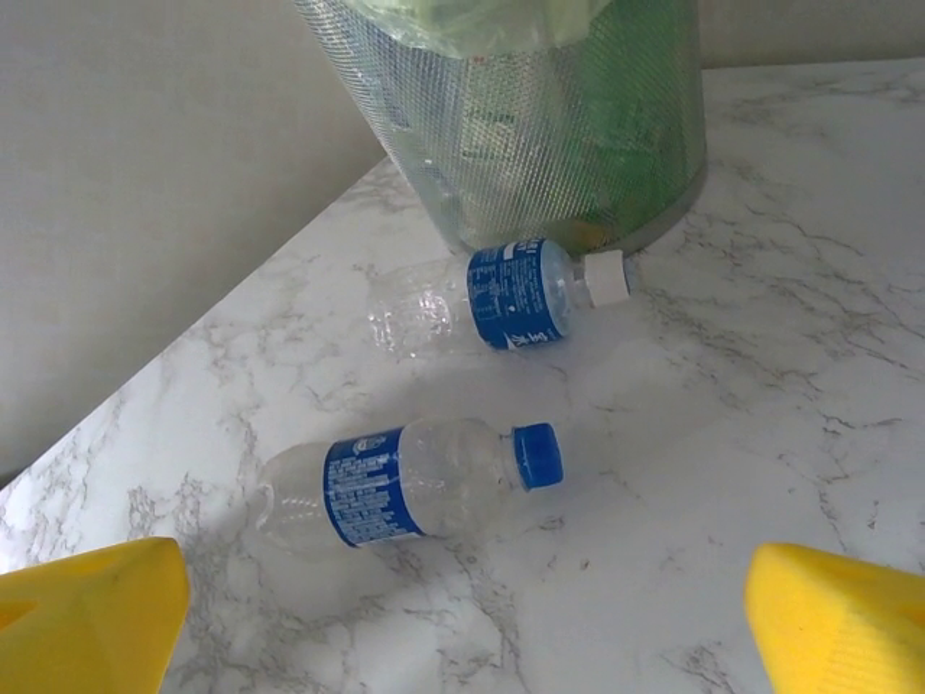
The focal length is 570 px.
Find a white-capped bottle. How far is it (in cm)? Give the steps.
Pixel: (492, 297)
Endpoints: (371, 324), (624, 273)
Apparent size = √((624 - 371)² + (324 - 273)²) = 258 px
Actual size ≈ 15.7 cm
Depth = focal length · actual size / apparent size = 570 · 15.7 / 258 = 34.7 cm
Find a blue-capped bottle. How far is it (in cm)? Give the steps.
Pixel: (390, 485)
Endpoints: (262, 500), (562, 466)
Apparent size = √((562 - 262)² + (500 - 466)²) = 302 px
Actual size ≈ 15.2 cm
Depth = focal length · actual size / apparent size = 570 · 15.2 / 302 = 28.7 cm
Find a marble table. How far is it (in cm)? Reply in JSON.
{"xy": [752, 434], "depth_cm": 26.7}
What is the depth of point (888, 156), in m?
0.351
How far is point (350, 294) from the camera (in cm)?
49.9
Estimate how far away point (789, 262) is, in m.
0.327
